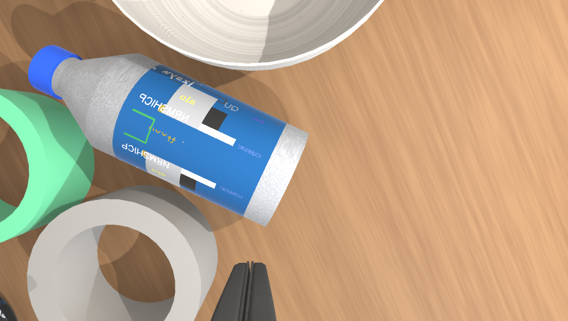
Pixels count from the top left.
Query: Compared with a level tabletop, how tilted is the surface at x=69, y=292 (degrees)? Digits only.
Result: 90
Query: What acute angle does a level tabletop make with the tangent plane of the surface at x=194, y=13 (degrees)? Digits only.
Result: 40
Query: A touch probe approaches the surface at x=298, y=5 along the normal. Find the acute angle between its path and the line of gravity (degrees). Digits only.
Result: 31
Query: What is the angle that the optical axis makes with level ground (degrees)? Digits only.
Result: 84
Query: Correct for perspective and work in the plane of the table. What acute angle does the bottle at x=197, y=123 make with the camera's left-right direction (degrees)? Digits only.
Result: 25
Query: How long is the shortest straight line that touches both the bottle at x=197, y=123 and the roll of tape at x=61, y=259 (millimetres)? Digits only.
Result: 16
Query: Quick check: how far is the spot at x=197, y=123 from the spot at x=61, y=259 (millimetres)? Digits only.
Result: 128
